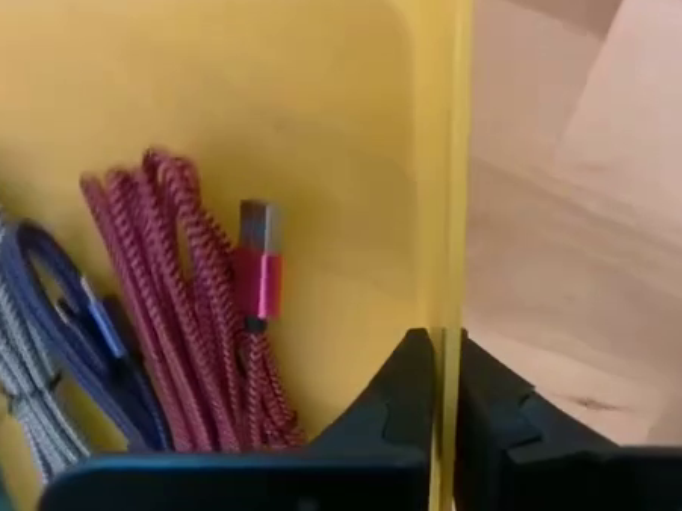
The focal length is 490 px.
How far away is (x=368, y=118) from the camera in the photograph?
0.401ft

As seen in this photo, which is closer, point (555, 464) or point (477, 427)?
point (555, 464)

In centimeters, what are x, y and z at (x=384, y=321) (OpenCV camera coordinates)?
(1.3, 1.8, 13.6)

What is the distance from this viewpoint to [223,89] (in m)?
0.12

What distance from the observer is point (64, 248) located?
0.471 feet

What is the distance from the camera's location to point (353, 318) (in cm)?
13.7

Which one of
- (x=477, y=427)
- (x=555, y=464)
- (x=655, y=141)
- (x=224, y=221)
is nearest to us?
(x=555, y=464)

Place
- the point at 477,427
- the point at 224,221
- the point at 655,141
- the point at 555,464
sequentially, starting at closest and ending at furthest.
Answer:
the point at 555,464 → the point at 477,427 → the point at 655,141 → the point at 224,221

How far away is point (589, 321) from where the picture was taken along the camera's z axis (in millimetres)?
124

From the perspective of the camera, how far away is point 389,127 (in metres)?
0.12

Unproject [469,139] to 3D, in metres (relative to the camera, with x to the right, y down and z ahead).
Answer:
(0.031, -0.028, 0.117)

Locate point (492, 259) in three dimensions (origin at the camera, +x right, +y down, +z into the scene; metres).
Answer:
(0.040, 0.001, 0.125)

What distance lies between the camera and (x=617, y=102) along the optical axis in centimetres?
10.7

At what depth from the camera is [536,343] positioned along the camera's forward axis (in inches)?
5.09

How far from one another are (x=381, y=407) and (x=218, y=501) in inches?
1.38

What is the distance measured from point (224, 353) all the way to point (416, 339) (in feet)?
0.18

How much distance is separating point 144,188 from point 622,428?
0.14m

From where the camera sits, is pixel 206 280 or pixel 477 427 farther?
pixel 206 280

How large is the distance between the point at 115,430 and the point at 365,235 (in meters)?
0.10

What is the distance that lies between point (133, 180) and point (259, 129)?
0.03m

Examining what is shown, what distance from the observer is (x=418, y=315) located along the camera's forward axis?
0.13m

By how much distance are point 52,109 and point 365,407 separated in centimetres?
11.7

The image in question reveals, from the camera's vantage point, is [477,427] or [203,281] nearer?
[477,427]
